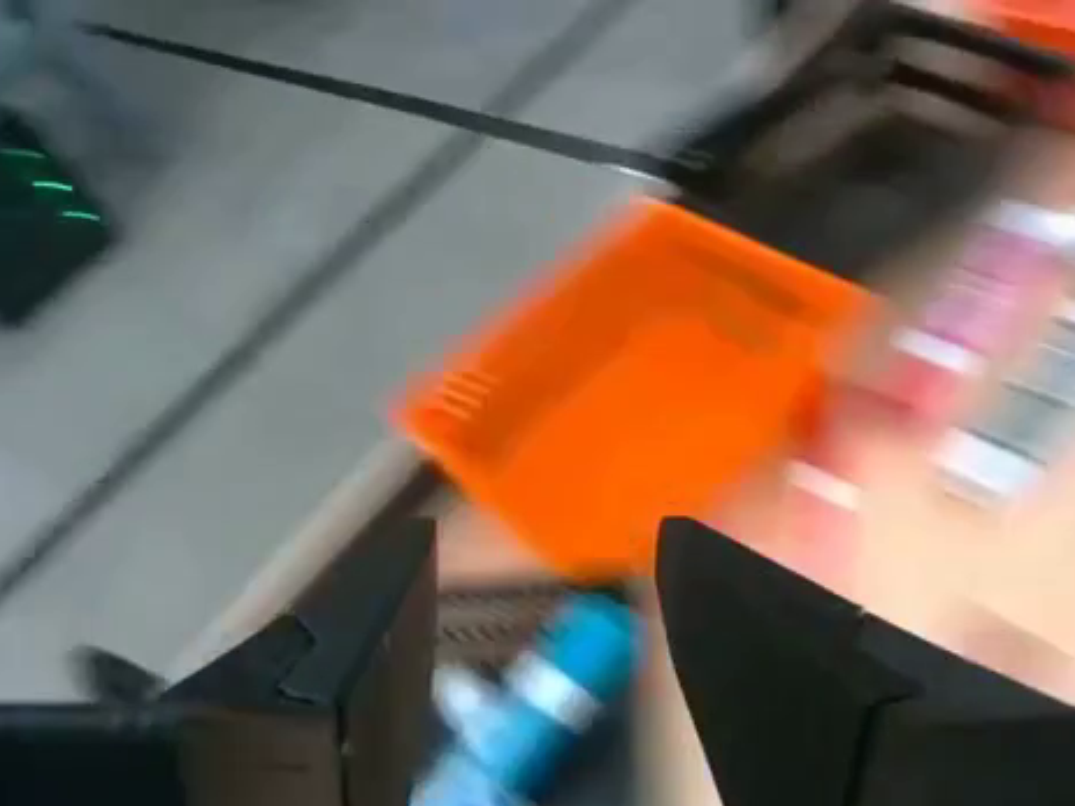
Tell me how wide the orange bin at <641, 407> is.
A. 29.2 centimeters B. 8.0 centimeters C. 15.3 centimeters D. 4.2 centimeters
C
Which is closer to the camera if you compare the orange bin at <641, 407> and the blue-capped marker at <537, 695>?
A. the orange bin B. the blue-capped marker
B
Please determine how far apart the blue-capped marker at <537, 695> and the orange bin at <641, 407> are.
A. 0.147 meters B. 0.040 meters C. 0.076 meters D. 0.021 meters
A
